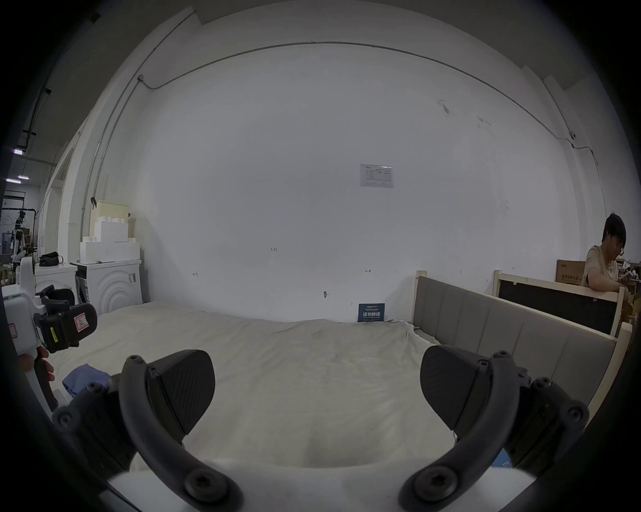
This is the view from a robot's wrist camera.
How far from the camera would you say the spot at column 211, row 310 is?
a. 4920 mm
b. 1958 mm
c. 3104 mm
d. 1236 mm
d. 1236 mm
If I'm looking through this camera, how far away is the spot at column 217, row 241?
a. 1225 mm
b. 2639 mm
a. 1225 mm
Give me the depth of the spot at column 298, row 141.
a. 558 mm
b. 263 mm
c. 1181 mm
c. 1181 mm
